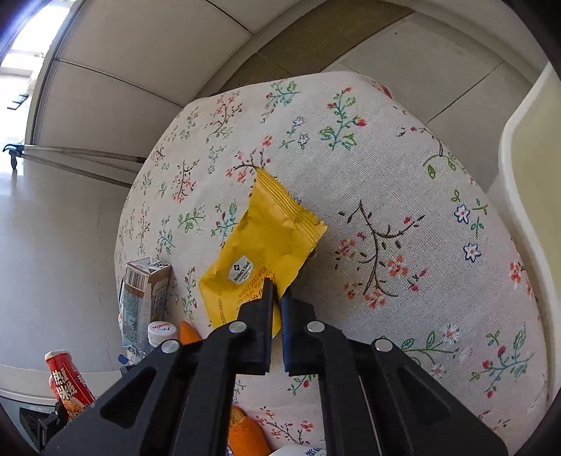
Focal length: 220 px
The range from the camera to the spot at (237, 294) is 13.9 centimeters.
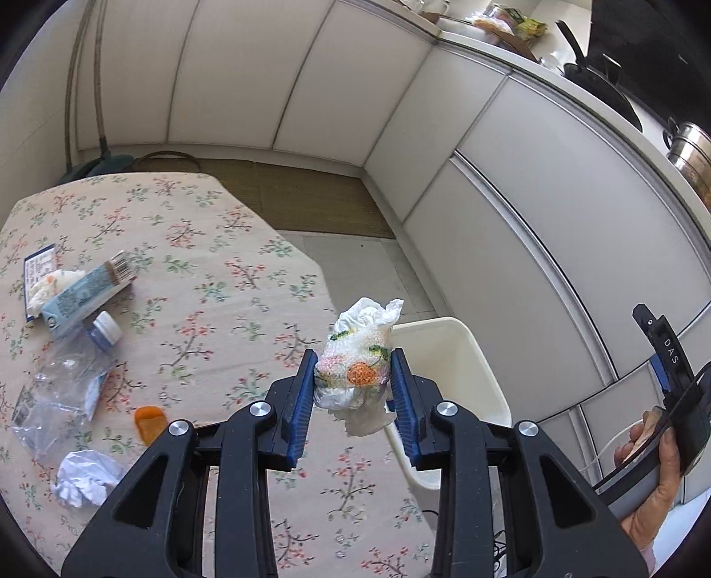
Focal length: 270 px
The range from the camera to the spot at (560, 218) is 46.4 centimeters.
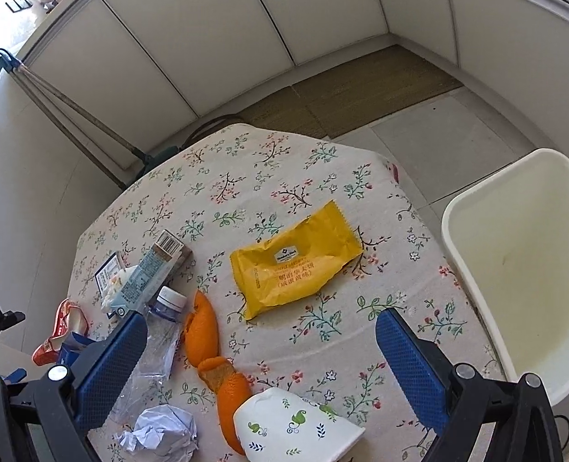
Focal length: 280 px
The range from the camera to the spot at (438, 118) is 64.8 centimeters.
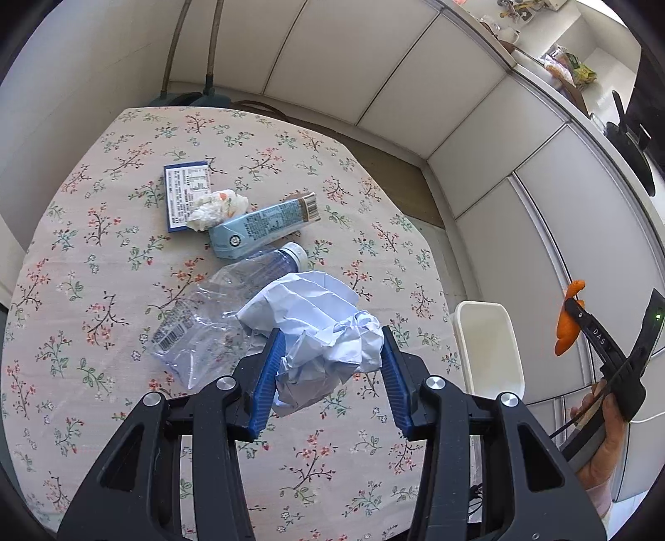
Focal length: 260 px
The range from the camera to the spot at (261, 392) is 7.4 centimeters.
